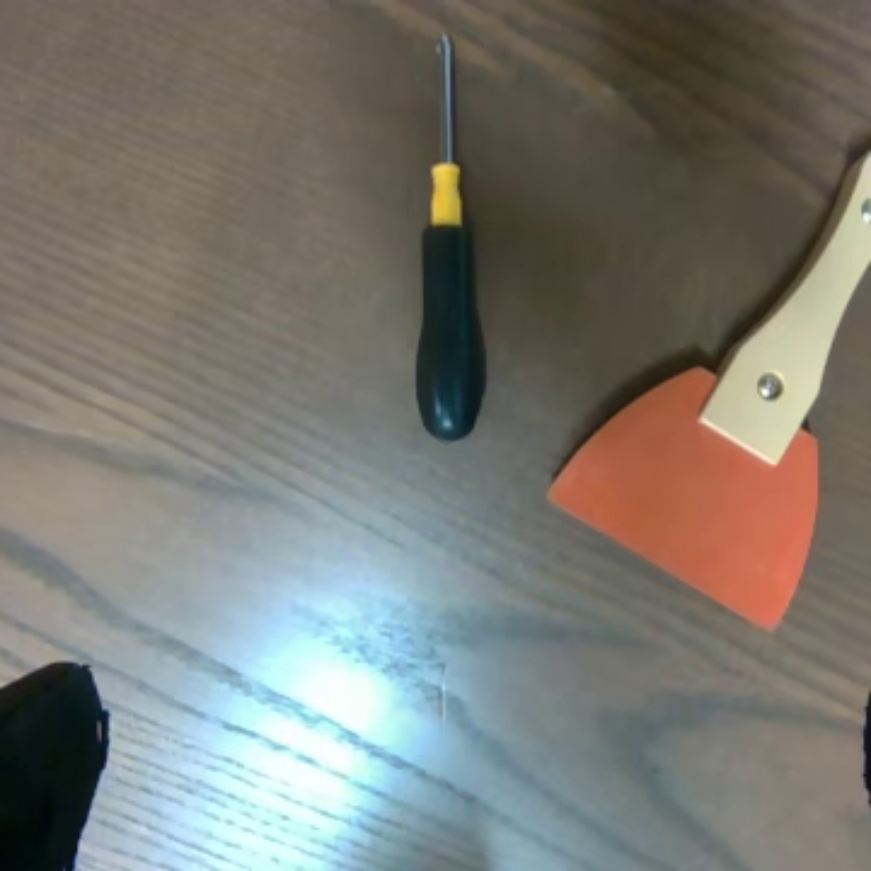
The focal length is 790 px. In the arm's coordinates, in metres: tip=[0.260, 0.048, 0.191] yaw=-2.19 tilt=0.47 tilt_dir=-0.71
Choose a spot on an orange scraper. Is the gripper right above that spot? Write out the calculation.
Orange scraper: pixel (690, 480)
Spot straight below the gripper: (461, 533)
Offset right in the image ~ 0.083 m
Offset up in the image ~ 0.021 m
Image right, in the arm's axes = (cos(yaw), sin(yaw)) = (cos(-2.19), sin(-2.19)) = (-0.580, -0.814)
Image up, in the arm's axes = (-sin(yaw), cos(yaw)) = (0.814, -0.580)
Move = offset right * image right + offset up * image up = 0.083 * (-0.580, -0.814) + 0.021 * (0.814, -0.580) = (-0.031, -0.080) m
Goal = tip + move = (0.260, 0.048) + (-0.031, -0.080) = (0.229, -0.032) m
Length of the move = sqrt((-0.031)**2 + (-0.080)**2) = 0.086 m
Lined up (within 0.02 m)? 0.086 >= 0.02, so no
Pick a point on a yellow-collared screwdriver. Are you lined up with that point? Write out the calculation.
Yellow-collared screwdriver: pixel (448, 364)
Spot straight below the gripper: (461, 533)
Offset right in the image ~ -0.006 m
Offset up in the image ~ 0.061 m
Image right, in the arm's axes = (cos(yaw), sin(yaw)) = (cos(-2.19), sin(-2.19)) = (-0.580, -0.814)
Image up, in the arm's axes = (-sin(yaw), cos(yaw)) = (0.814, -0.580)
Move = offset right * image right + offset up * image up = -0.006 * (-0.580, -0.814) + 0.061 * (0.814, -0.580) = (0.053, -0.030) m
Goal = tip + move = (0.260, 0.048) + (0.053, -0.030) = (0.313, 0.018) m
Length of the move = sqrt(0.053**2 + (-0.030)**2) = 0.061 m
Lined up (within 0.02 m)? 0.061 >= 0.02, so no
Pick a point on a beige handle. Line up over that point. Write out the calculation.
Beige handle: pixel (770, 373)
Spot straight below the gripper: (461, 533)
Offset right in the image ~ 0.110 m
Offset up in the image ~ 0.060 m
Image right, in the arm's axes = (cos(yaw), sin(yaw)) = (cos(-2.19), sin(-2.19)) = (-0.580, -0.814)
Image up, in the arm's axes = (-sin(yaw), cos(yaw)) = (0.814, -0.580)
Move = offset right * image right + offset up * image up = 0.110 * (-0.580, -0.814) + 0.060 * (0.814, -0.580) = (-0.015, -0.124) m
Goal = tip + move = (0.260, 0.048) + (-0.015, -0.124) = (0.245, -0.076) m
Length of the move = sqrt((-0.015)**2 + (-0.124)**2) = 0.125 m
Lined up before moving (within 0.02 m)? 0.125 >= 0.02, so no
